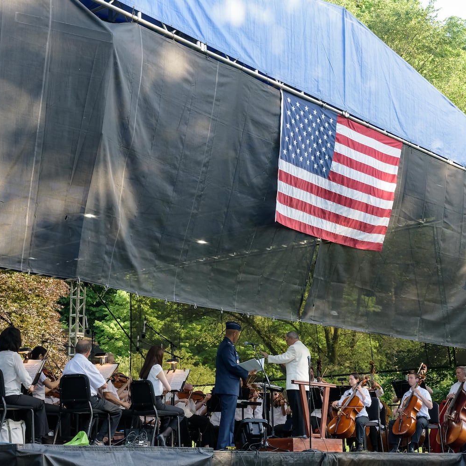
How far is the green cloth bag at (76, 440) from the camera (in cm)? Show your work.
Edges: (64, 444), (89, 445)
Physical size: about 28.0 cm
Apparent size = sqrt((89 - 64)^2 + (445 - 444)^2) = 25 px
Focal length: about 730 px
Distance = focal length * physical size / apparent size = 730 * 28.0 / 25 = 817.6 cm
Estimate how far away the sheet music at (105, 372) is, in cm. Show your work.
Edges: (94, 365), (118, 365)
Physical size: about 34.5 cm
Apparent size = 118 - 94 = 24 px
Distance = focal length * physical size / apparent size = 730 * 34.5 / 24 = 1049.4 cm
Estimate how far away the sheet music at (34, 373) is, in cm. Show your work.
Edges: (34, 359), (34, 385)
Physical size: about 33.0 cm
Apparent size = 385 - 359 = 26 px
Distance = focal length * physical size / apparent size = 730 * 33.0 / 26 = 926.5 cm
